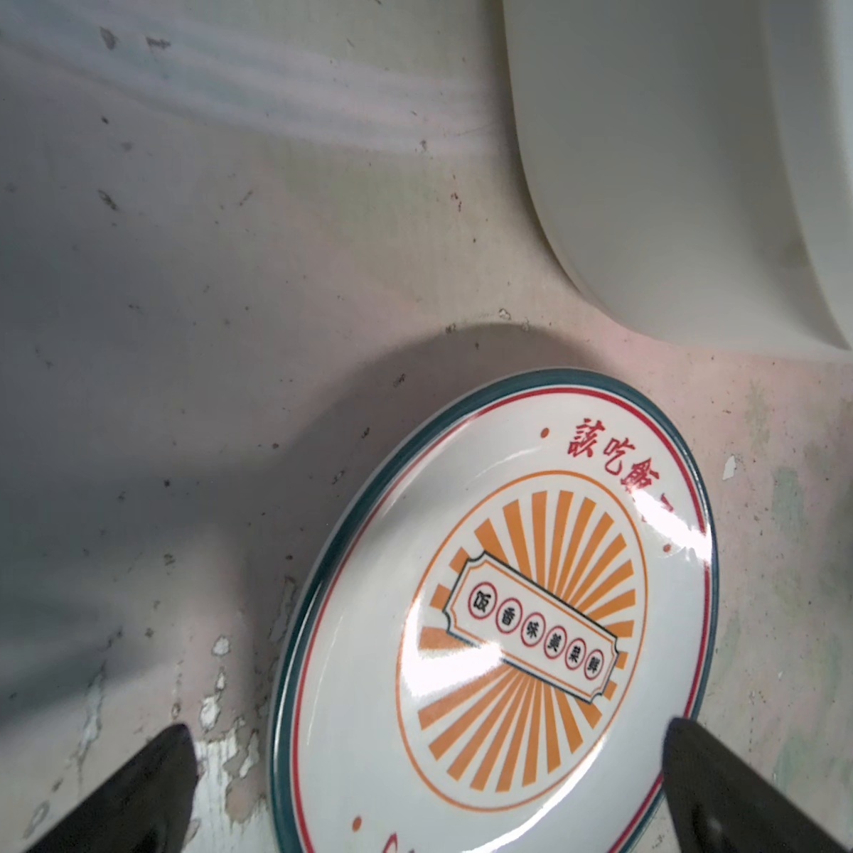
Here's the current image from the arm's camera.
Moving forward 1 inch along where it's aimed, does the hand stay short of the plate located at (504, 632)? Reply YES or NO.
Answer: YES
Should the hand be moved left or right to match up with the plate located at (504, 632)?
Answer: right
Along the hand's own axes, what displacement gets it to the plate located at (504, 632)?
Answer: right 24 mm, down 31 mm, forward 54 mm
